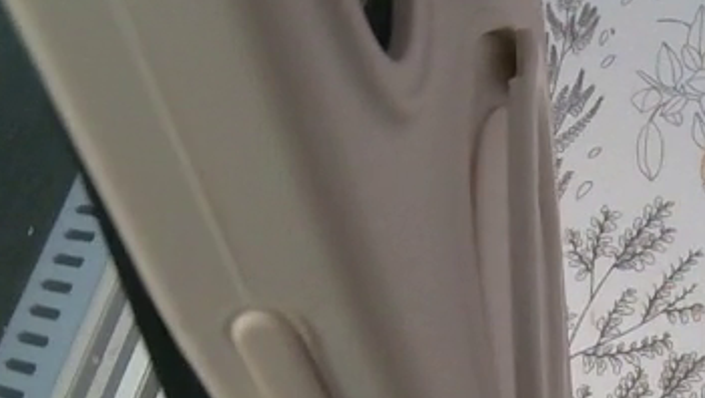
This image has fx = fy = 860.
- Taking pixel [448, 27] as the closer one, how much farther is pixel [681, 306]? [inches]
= 6.7
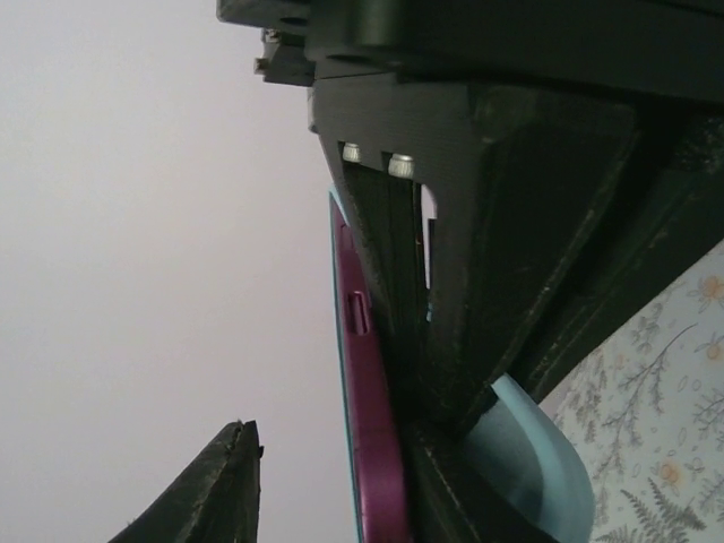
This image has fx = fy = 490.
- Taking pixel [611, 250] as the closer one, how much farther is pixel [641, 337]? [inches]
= 11.4
